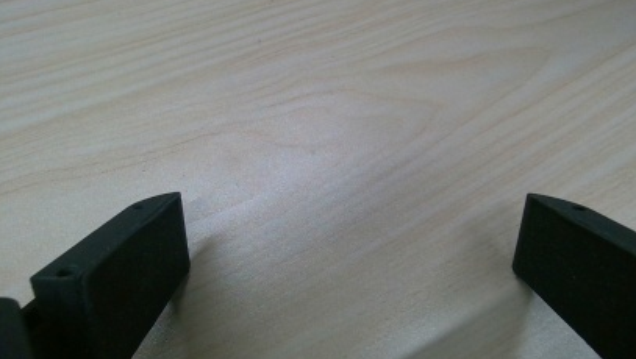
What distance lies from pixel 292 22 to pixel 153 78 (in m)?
0.072

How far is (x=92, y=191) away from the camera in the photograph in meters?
0.123

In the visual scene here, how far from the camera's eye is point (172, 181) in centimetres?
12.6

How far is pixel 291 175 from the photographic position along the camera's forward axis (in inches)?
5.09

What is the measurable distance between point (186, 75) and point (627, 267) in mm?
159

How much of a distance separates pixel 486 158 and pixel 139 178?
5.32 inches

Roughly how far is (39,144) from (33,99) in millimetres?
25

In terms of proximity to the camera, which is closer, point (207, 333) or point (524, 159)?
point (207, 333)

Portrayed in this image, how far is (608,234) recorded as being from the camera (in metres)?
0.067

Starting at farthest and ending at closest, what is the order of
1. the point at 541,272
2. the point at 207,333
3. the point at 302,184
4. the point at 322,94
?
the point at 322,94
the point at 302,184
the point at 207,333
the point at 541,272

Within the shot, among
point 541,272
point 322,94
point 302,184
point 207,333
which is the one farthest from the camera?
point 322,94

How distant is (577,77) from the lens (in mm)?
158

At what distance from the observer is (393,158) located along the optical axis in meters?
0.135

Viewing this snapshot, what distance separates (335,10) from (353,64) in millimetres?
39

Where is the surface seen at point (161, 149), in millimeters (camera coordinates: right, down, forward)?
(-61, -12, 133)

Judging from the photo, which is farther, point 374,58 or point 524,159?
point 374,58

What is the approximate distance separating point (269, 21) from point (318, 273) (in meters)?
0.127

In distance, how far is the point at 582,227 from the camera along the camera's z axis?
0.071 meters

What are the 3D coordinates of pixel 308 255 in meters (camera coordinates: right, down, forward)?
(-0.003, 0.026, 0.116)

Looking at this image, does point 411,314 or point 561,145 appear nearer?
point 411,314

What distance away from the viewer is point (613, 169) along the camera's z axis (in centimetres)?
13.6

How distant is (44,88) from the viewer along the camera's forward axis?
0.474ft

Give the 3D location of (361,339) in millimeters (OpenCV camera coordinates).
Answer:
(14, 49, 104)
